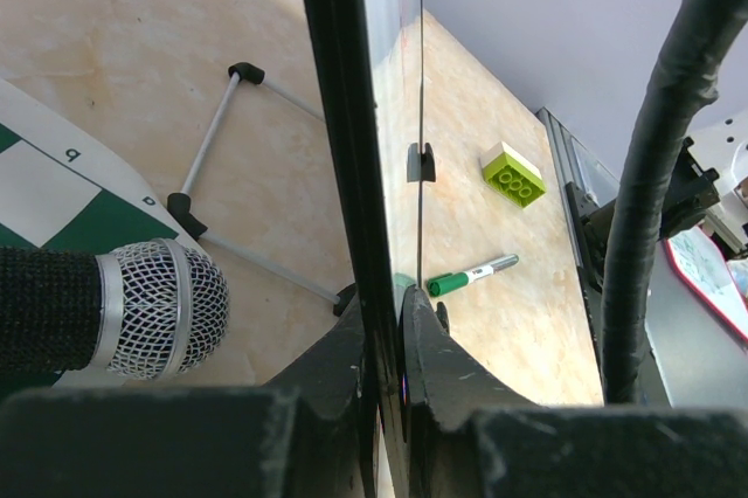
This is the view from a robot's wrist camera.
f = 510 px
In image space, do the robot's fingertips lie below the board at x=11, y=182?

yes

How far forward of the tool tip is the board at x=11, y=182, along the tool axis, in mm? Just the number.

62

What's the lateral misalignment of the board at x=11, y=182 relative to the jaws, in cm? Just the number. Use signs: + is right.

-15.0

